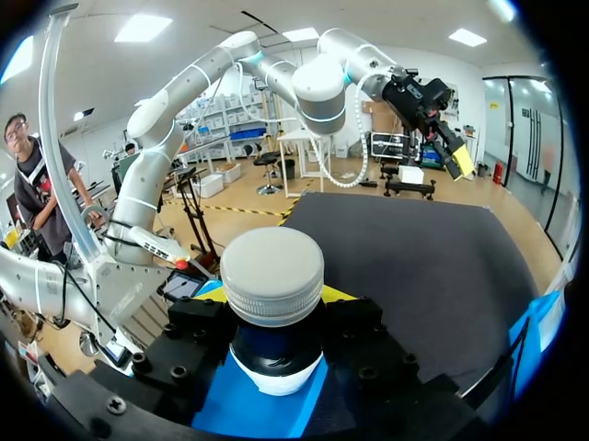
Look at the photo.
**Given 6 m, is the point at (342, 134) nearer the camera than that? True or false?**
true

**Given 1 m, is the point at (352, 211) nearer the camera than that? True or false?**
true

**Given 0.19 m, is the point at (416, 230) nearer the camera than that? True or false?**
false

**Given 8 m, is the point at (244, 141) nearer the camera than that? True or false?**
true

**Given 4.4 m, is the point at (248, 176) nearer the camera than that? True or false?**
true

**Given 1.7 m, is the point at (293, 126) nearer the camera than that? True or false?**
false

